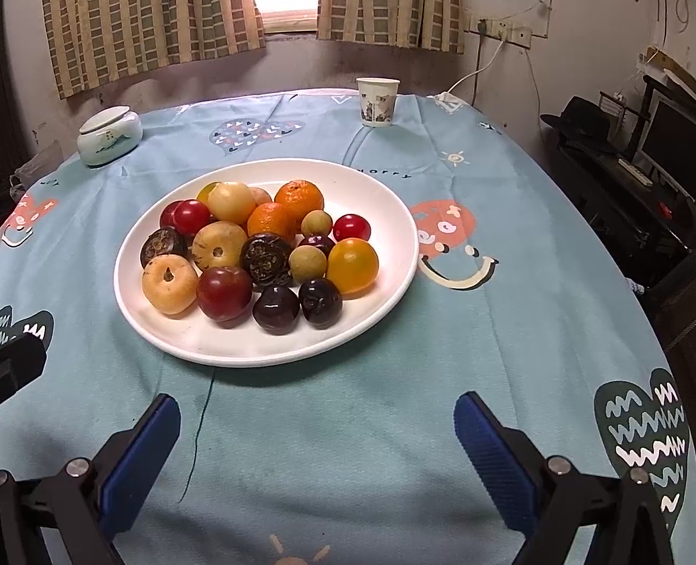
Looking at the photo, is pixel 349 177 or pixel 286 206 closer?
pixel 286 206

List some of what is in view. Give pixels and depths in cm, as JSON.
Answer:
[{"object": "tablecloth", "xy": [377, 435], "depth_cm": 18.2}, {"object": "white plate", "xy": [399, 273], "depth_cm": 24.4}, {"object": "paper cup", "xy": [377, 101], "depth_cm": 49.1}]

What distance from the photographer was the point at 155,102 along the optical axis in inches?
39.62

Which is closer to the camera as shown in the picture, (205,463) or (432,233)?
(205,463)

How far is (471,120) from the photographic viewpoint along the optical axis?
53.9cm

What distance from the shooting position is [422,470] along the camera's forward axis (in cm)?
16.5

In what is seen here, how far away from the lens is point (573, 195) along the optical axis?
1251mm

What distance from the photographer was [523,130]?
3.686ft

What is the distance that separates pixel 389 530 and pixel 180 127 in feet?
2.285

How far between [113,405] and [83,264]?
0.193 m

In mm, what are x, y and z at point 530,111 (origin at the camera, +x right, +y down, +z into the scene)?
(744, -691, 1060)

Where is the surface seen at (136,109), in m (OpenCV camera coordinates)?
(-0.835, -0.724, 1.013)

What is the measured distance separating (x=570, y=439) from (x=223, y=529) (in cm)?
22.3

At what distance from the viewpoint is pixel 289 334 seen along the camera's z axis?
0.733ft

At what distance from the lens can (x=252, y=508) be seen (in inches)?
5.75

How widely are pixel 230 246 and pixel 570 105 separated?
4.201 ft

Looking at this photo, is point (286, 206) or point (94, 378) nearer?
point (94, 378)

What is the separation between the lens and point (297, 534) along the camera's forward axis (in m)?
0.138
